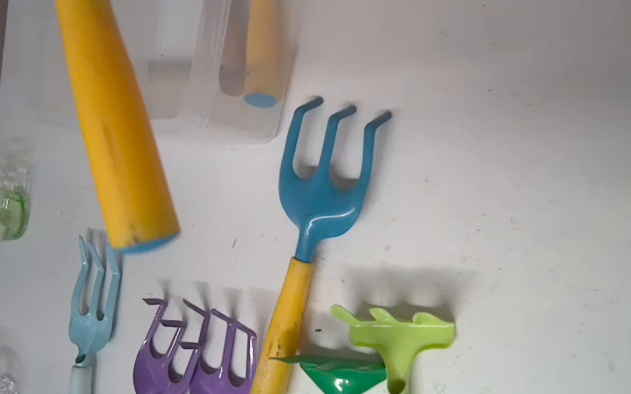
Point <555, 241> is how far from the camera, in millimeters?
238 millimeters.

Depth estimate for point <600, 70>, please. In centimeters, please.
23.8 centimeters.

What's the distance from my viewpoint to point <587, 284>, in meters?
0.227 meters.

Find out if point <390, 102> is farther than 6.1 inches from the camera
Yes.

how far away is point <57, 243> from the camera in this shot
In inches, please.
19.5 inches.

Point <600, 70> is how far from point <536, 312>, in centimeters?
13.2 centimeters.

